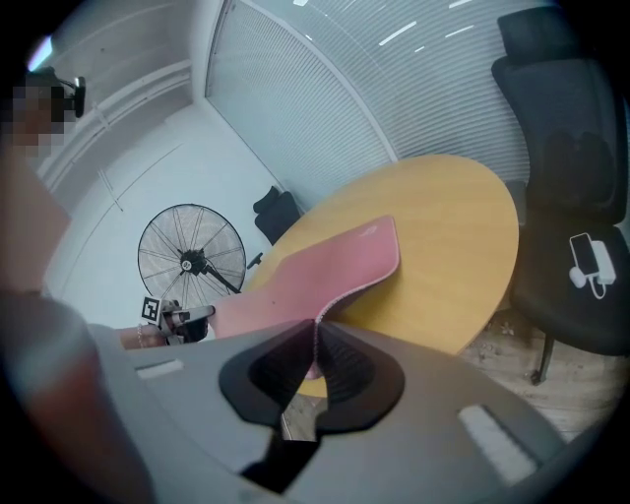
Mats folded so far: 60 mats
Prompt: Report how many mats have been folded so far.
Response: So far, 60 mats have been folded.

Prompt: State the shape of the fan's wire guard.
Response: Round, like a disc

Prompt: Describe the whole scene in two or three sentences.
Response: A wide-angle view shows a room with white walls, a section of wall covered by horizontal blinds, and a wooden-topped table. A gripper in the foreground is holding a flat pink item over the table, and another gripper with a square black-and-white marker is near its other end. A large fan stands by the wall, and there are black chairs around the table.

Prompt: What is the depth value of the spot at pixel (293, 300)? I need it in centimetres. Number only.
Response: 34.5

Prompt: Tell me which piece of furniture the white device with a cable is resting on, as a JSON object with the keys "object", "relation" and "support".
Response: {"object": "white device with a cable", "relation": "on", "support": "black chair"}

